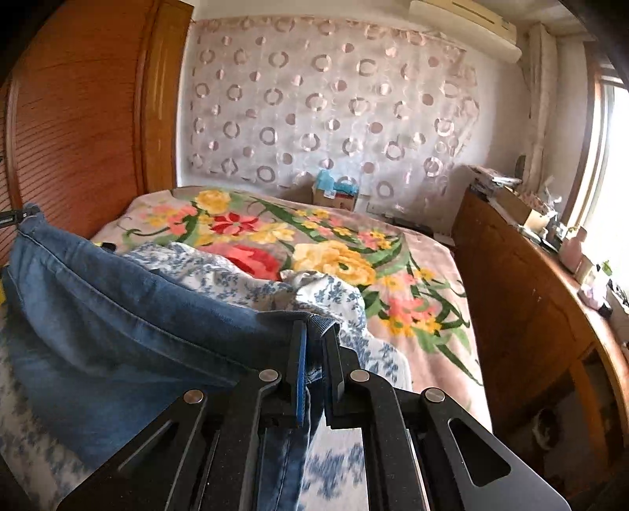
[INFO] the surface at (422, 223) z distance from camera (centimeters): 176.8
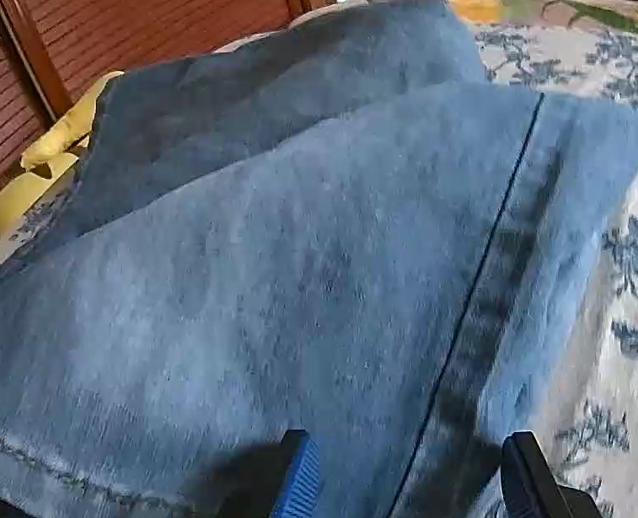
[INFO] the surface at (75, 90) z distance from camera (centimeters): 79.4
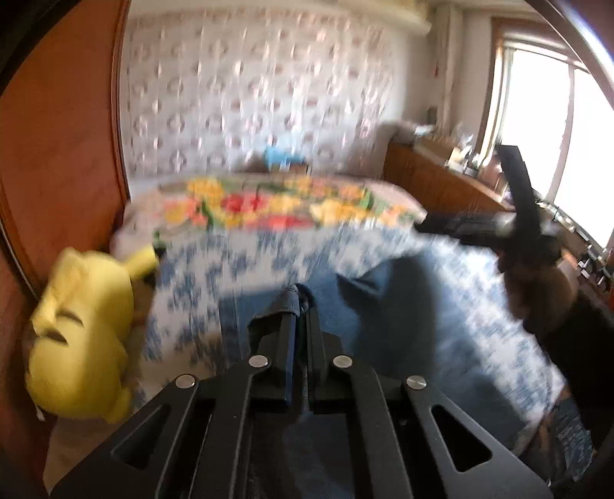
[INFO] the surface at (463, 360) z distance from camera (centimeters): 17.3
